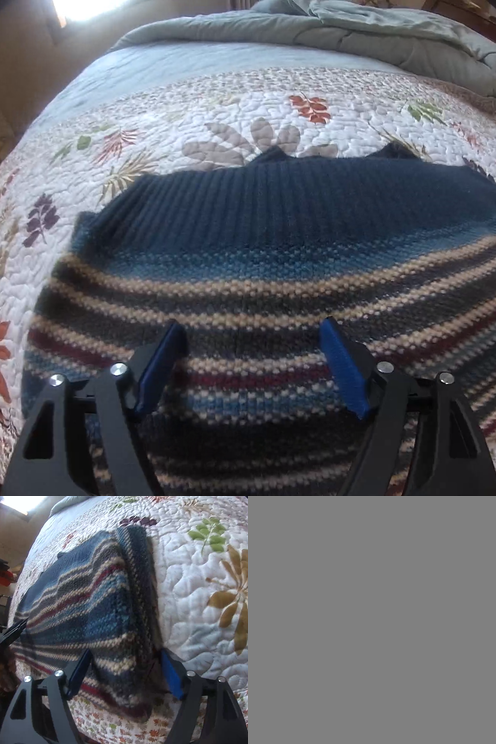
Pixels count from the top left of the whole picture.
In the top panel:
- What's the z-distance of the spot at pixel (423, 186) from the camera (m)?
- ~0.148 meters
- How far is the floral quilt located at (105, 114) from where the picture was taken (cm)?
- ~35.1 centimeters
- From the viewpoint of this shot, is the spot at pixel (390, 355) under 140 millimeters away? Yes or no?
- Yes
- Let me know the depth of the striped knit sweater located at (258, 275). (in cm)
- ~12.3 centimeters
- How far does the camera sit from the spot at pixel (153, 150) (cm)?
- ~24.2 centimeters
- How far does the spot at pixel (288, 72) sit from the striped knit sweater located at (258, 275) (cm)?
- ~44.6 centimeters
